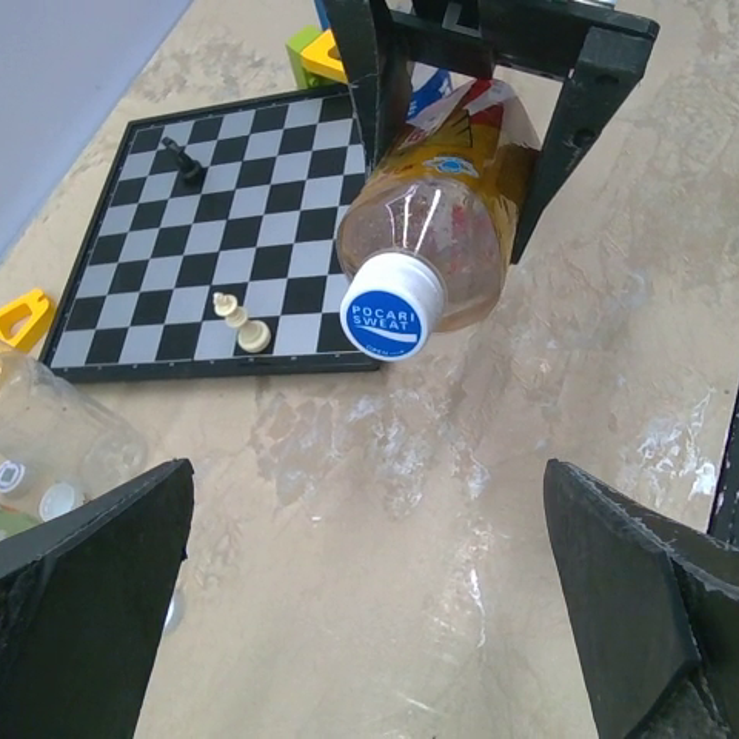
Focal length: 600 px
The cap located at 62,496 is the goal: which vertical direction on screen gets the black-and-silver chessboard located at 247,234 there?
down

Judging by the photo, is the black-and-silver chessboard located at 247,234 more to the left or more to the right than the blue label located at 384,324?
left

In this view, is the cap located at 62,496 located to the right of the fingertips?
No

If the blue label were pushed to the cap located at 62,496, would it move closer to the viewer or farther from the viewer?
farther

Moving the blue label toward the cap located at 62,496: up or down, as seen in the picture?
down

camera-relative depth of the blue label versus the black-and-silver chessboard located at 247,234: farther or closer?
closer

